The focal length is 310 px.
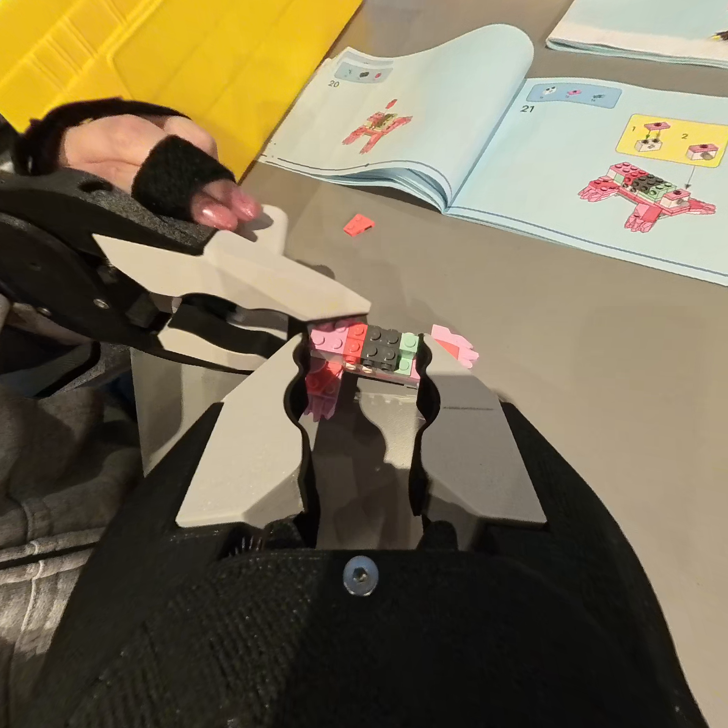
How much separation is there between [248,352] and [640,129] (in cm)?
26.6

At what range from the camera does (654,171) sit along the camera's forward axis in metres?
0.175

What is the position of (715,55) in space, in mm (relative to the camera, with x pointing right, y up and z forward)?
(217, 190, 188)

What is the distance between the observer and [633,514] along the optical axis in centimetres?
12.9

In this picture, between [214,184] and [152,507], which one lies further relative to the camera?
[214,184]

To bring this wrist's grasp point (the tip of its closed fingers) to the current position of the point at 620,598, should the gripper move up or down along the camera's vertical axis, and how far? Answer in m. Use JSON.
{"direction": "down", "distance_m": 0.053}

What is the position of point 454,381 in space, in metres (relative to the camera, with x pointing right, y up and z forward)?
(0.030, -0.006, 0.101)

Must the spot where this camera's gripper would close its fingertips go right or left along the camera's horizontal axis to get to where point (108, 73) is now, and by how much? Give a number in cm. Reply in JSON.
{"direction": "left", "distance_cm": 25.0}

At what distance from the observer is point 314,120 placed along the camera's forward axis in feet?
0.859

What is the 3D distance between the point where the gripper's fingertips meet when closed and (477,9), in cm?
32.1

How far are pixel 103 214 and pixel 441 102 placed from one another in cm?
20.3

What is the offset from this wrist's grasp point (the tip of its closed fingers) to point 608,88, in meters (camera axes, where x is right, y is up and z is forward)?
(0.159, 0.165, 0.045)

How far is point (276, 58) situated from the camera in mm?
243

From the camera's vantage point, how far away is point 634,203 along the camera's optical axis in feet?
0.564

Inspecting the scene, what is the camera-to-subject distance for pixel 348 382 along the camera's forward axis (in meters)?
0.178

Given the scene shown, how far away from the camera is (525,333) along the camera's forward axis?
164mm

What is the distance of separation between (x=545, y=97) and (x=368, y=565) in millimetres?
293

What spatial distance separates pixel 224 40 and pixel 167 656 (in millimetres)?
310

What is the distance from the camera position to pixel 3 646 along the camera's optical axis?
5.05 inches

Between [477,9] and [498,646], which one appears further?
[477,9]

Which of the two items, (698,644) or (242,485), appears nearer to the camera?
(242,485)

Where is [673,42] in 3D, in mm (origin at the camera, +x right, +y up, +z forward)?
(201, 209, 199)

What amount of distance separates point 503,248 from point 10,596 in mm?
297

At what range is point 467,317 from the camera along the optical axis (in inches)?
6.86

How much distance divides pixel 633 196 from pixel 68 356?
22.92 inches

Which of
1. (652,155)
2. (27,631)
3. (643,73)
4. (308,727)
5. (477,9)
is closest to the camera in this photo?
(308,727)

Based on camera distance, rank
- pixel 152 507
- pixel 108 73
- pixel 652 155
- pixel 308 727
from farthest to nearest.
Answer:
pixel 108 73 → pixel 652 155 → pixel 152 507 → pixel 308 727
